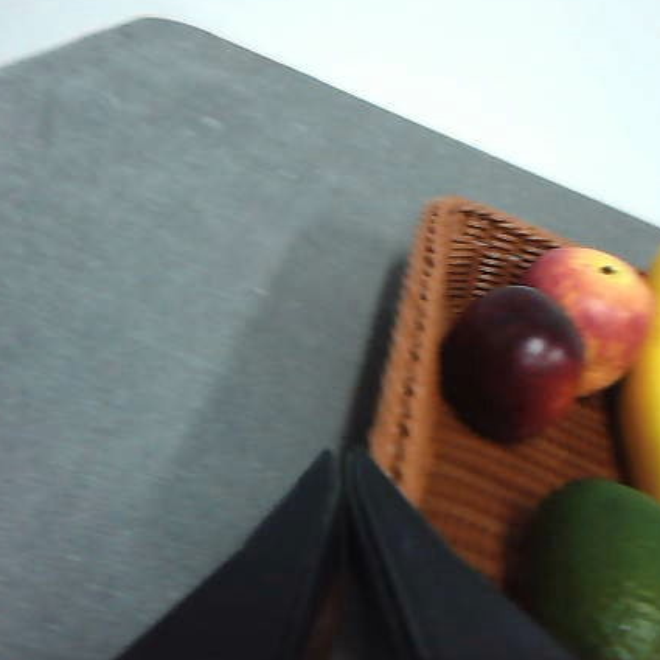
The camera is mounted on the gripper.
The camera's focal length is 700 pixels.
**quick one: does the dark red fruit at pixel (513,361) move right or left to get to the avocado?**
right

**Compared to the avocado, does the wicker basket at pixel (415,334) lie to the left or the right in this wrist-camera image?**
left

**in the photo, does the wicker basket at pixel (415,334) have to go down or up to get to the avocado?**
down

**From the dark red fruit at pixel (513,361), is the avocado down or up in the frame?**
down

